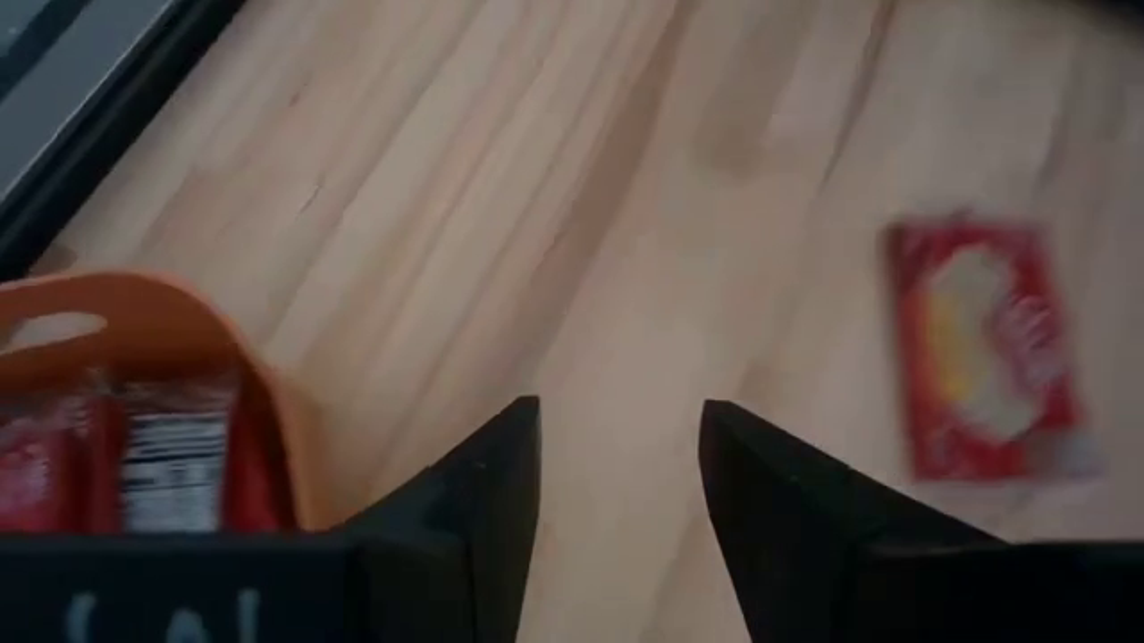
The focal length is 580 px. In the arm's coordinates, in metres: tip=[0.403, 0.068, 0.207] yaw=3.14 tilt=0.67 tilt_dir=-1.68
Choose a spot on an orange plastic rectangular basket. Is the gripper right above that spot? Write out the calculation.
Orange plastic rectangular basket: pixel (108, 329)
Where the gripper would land: (565, 485)
Offset right in the image ~ -0.196 m
Offset up in the image ~ 0.059 m
Image right, in the arm's axes = (cos(yaw), sin(yaw)) = (cos(3.14), sin(3.14)) = (-1.000, 0.002)
Image up, in the arm's axes = (-sin(yaw), cos(yaw)) = (-0.002, -1.000)
Move = offset right * image right + offset up * image up = -0.196 * (-1.000, 0.002) + 0.059 * (-0.002, -1.000) = (0.196, -0.059) m
Goal = tip + move = (0.403, 0.068) + (0.196, -0.059) = (0.599, 0.009) m
Length of the move = sqrt(0.196**2 + (-0.059)**2) = 0.205 m
Lined up (within 0.02 m)? 0.205 >= 0.02, so no
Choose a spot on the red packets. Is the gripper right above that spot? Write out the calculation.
Red packets: pixel (124, 468)
Where the gripper would land: (565, 485)
Offset right in the image ~ -0.185 m
Offset up in the image ~ 0.004 m
Image right, in the arm's axes = (cos(yaw), sin(yaw)) = (cos(3.14), sin(3.14)) = (-1.000, 0.002)
Image up, in the arm's axes = (-sin(yaw), cos(yaw)) = (-0.002, -1.000)
Move = offset right * image right + offset up * image up = -0.185 * (-1.000, 0.002) + 0.004 * (-0.002, -1.000) = (0.185, -0.004) m
Goal = tip + move = (0.403, 0.068) + (0.185, -0.004) = (0.588, 0.064) m
Length of the move = sqrt(0.185**2 + (-0.004)**2) = 0.185 m
Lined up (within 0.02 m)? 0.185 >= 0.02, so no
